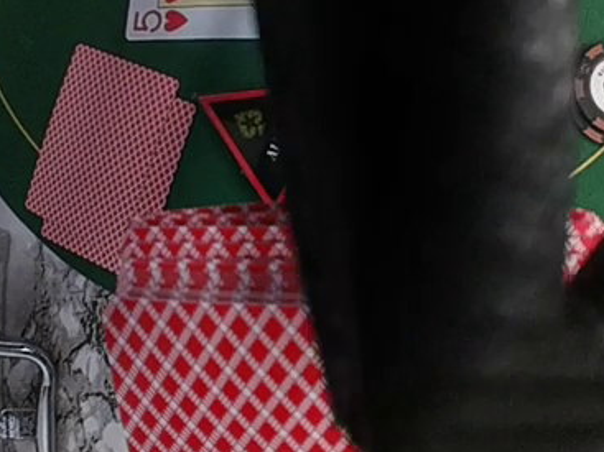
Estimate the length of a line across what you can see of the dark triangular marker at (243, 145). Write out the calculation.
Actual span ≈ 4.1 cm
Endpoints: (232, 93), (253, 188)
Apparent span = √((253 − 232)² + (188 − 93)²) = 97 px
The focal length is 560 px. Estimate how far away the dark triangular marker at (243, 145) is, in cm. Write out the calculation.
Depth = focal length × actual span / apparent span = 560 × 4.1 / 97 = 23.7 cm
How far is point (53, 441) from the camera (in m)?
0.24
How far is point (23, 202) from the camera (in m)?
0.25
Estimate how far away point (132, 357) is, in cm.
6.0
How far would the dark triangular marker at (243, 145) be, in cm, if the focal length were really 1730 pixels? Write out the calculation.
Depth = focal length × actual span / apparent span = 1730 × 4.1 / 97 = 73.1 cm
